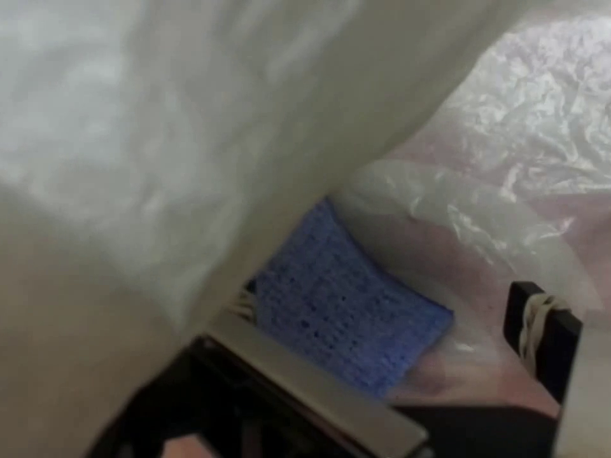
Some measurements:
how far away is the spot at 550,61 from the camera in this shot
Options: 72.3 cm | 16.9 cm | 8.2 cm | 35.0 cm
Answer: 16.9 cm
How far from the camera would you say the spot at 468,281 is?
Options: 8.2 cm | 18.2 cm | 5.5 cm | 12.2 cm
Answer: 18.2 cm
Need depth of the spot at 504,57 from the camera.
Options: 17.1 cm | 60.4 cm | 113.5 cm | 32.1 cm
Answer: 17.1 cm
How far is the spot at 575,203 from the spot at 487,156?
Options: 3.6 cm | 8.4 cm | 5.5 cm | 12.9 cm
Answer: 3.6 cm
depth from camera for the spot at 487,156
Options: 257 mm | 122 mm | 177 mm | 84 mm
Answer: 177 mm
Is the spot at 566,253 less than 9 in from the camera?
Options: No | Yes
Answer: Yes
